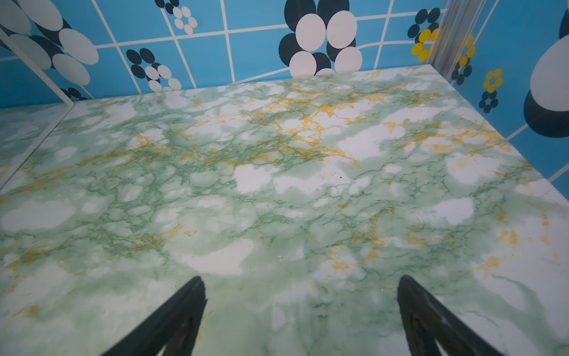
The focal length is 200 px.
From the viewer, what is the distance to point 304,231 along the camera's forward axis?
0.616 feet

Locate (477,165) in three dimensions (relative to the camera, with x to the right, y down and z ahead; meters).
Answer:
(0.196, -0.007, 0.219)

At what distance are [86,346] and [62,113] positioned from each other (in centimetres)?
40.5

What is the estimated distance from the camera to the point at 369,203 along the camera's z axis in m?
0.201

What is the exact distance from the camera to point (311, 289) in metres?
0.158

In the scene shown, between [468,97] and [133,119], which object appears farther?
[468,97]

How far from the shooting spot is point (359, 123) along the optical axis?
0.914 ft

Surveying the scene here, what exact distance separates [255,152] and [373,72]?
26.4 centimetres

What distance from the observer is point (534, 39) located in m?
0.251

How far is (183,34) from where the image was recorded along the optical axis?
0.358 m

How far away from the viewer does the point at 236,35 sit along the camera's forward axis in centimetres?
36.3

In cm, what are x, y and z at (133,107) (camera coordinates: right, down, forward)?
(-29.8, -10.9, 35.6)

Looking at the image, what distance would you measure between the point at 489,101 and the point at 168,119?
516 mm

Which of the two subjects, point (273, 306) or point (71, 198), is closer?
point (273, 306)

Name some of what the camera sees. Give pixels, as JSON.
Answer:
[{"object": "thin shelf leg", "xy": [38, 72]}]

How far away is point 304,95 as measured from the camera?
1.103ft

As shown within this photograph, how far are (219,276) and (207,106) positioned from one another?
0.267 meters

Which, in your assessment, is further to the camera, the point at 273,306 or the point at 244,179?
the point at 244,179
